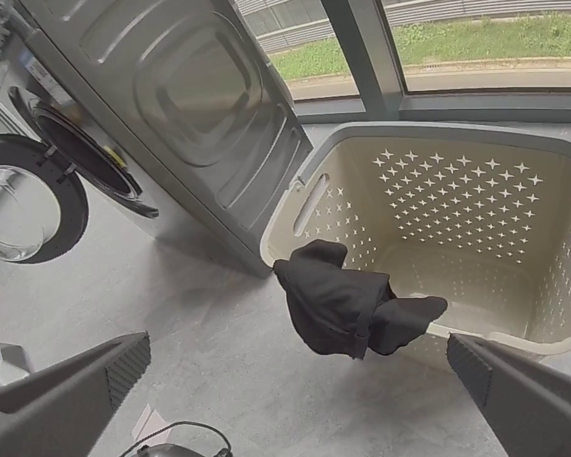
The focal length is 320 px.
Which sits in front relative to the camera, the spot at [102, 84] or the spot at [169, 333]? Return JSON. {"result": "spot at [102, 84]"}
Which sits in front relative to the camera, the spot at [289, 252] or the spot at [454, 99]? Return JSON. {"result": "spot at [289, 252]"}
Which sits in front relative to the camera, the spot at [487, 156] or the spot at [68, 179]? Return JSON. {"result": "spot at [487, 156]"}
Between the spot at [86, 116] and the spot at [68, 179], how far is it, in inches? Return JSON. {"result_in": 19.7}
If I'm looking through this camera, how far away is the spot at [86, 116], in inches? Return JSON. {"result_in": 16.9}
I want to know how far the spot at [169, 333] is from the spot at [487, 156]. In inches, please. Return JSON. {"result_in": 35.2}
